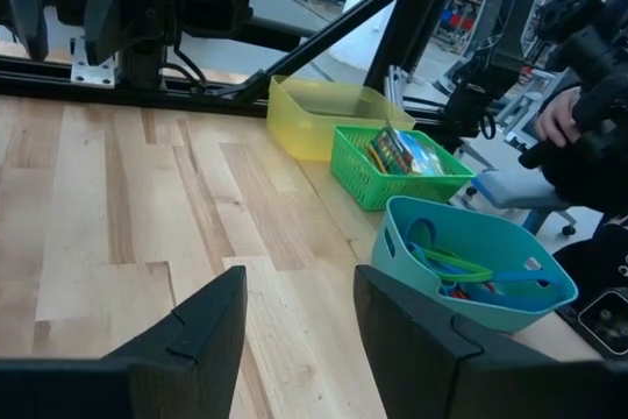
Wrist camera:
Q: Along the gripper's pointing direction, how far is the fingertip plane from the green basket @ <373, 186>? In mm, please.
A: I'd say 293 mm.
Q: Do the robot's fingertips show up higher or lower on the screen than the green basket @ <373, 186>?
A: The robot's fingertips are lower in the shot.
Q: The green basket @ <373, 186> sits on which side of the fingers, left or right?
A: My answer: right.
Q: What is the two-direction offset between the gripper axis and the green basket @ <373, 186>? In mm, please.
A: Move the gripper 100 mm to the right and 56 mm down.
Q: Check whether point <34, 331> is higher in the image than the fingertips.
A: No.
